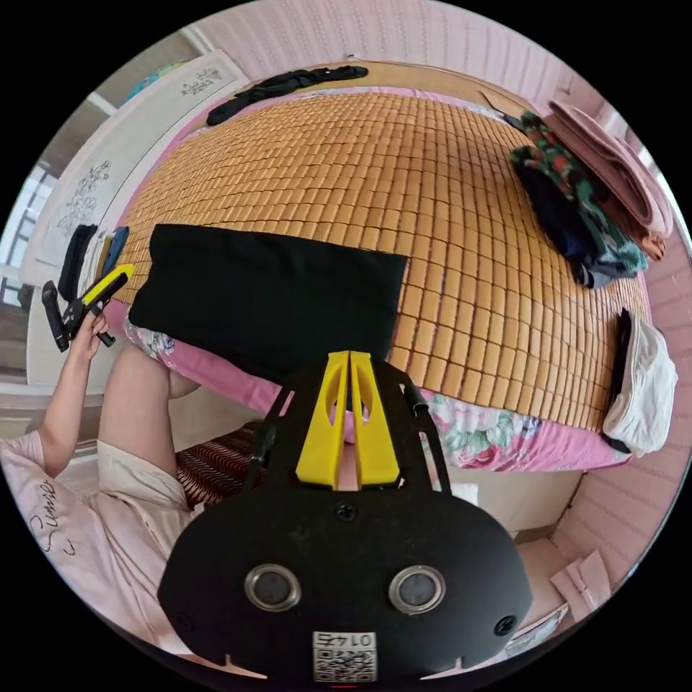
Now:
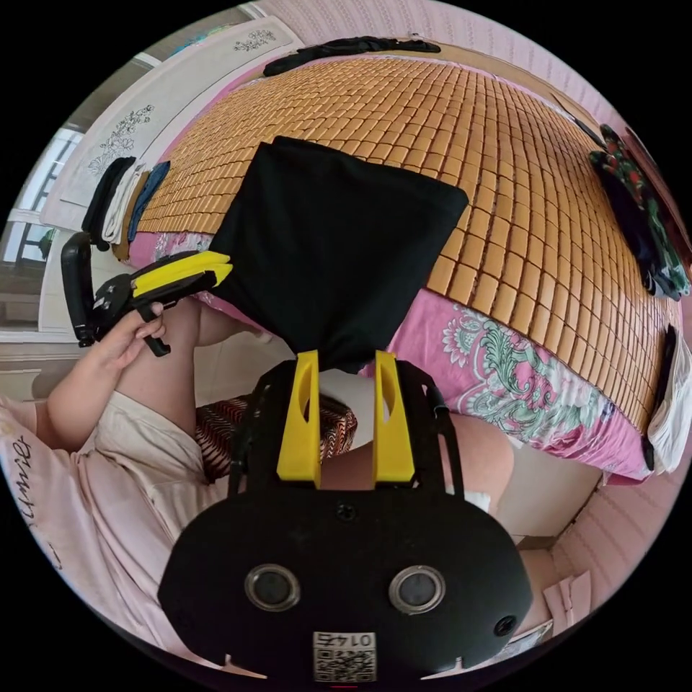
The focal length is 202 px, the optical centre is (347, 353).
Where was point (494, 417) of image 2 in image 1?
hidden
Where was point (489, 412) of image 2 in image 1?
hidden
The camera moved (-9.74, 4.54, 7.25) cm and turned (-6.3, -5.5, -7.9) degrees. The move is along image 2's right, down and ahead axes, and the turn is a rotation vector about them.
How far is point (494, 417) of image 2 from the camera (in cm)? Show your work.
In image 1: hidden, so can't triangulate
Estimated depth ≈ 19.7 cm
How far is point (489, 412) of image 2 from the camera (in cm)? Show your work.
In image 1: hidden, so can't triangulate
Estimated depth ≈ 19.6 cm
